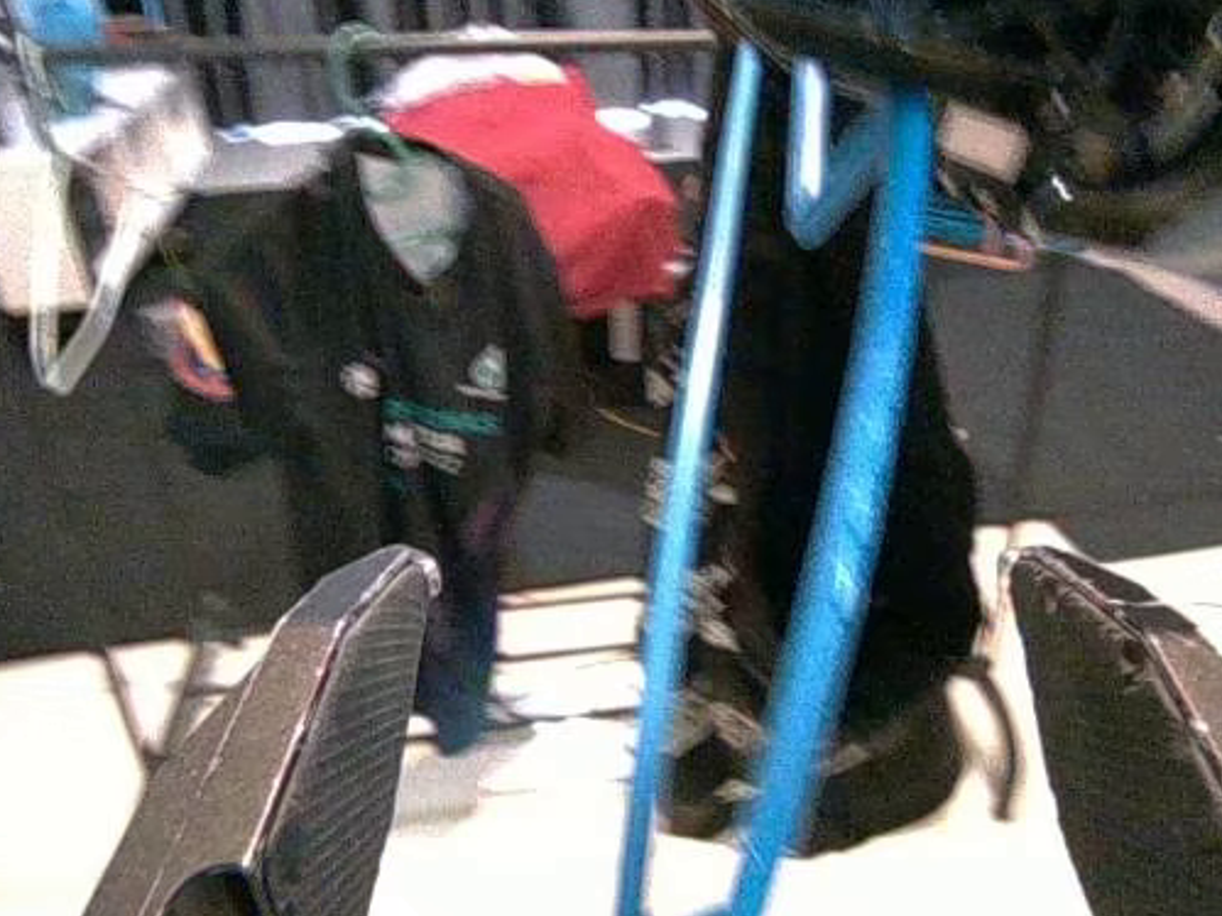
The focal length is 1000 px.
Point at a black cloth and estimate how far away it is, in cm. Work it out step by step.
Pixel: (402, 397)
Edges: (287, 493), (571, 378)
Apparent span = √((571 - 287)² + (493 - 378)²) = 306 px
True span ≈ 28.2 cm
Depth = focal length · true span / apparent span = 1000 · 28.2 / 306 = 92.2 cm
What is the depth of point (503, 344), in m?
0.912
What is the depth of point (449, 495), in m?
0.945
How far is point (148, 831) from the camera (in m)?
0.070
